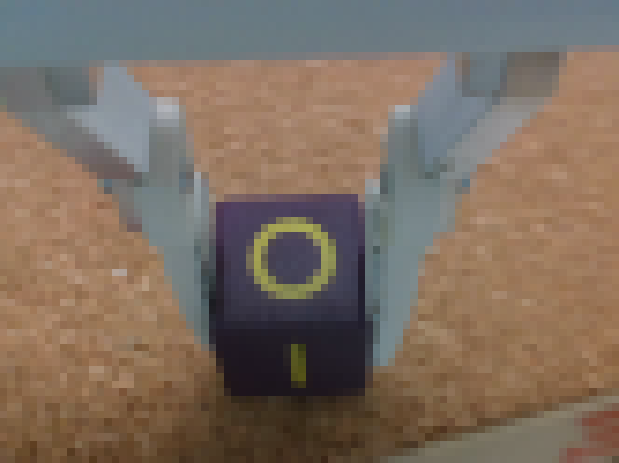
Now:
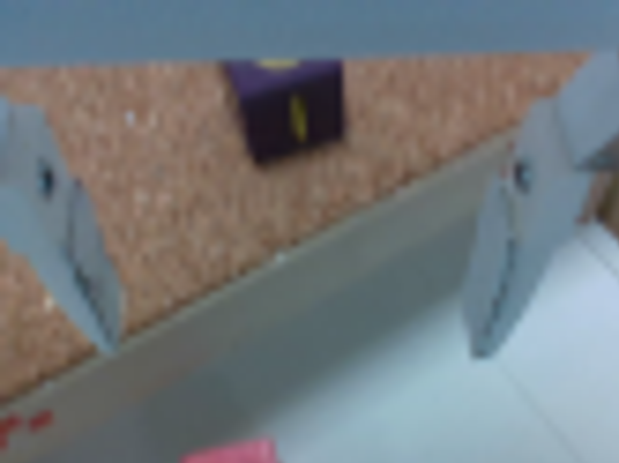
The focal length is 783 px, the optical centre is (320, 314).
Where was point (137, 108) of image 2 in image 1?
[132, 265]
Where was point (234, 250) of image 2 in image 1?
out of view
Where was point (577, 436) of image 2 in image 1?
out of view
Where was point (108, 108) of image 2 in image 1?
[98, 257]
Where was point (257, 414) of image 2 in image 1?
out of view
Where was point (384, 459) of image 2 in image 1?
out of view
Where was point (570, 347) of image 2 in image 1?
out of view
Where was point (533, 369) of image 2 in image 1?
out of view
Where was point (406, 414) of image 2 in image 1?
out of view
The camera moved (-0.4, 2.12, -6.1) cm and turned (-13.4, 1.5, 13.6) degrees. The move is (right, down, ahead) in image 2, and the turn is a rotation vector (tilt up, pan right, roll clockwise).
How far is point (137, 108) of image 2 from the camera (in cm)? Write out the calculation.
Same point in image 1: (132, 265)
Lens distortion: small
Corrected for the turn = (132, 265) rotated by (13.4, -1.5, -13.6) degrees = (74, 127)
Disparity in x = 74 - 137 = -63 px
Pixels from centre = 74 - 320 = -246 px
Depth = (focal length * move right - pixels from centre * move ahead) / disparity = (783 * (-0.4) - (-246) * (-6.1)) / (-63) = (-313.2 - 1500.6) / (-63) = -1813.8 / (-63) = 28.8 cm
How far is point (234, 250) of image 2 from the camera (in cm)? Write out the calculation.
Same point in image 1: out of view, so can't triangulate
Estimated depth: about 25.5 cm
